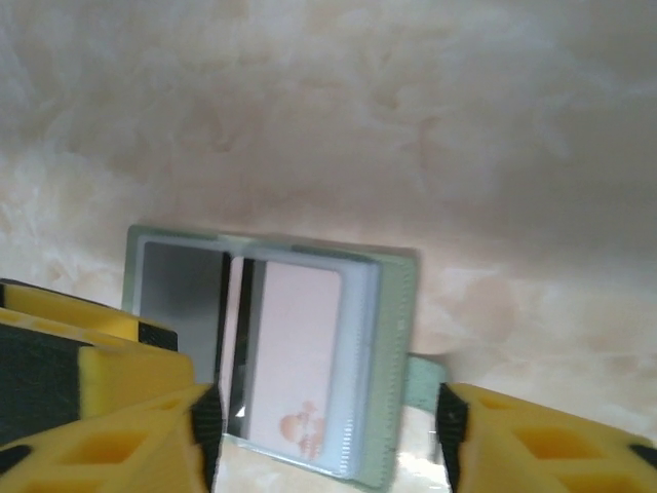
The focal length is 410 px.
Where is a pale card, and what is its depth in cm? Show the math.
Pixel: (298, 345)
Opposite edges: (283, 451), (304, 267)
Size in the image = sqrt((304 - 283)^2 + (451 - 267)^2) = 185 px
Real size ≈ 8.7 cm
Distance from the camera = focal length * real size / size in the image = 410 * 8.7 / 185 = 19.3 cm
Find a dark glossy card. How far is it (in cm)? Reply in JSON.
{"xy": [182, 289], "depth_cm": 20.8}
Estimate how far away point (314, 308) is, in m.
0.181
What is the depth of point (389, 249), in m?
0.175
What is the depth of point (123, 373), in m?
0.095
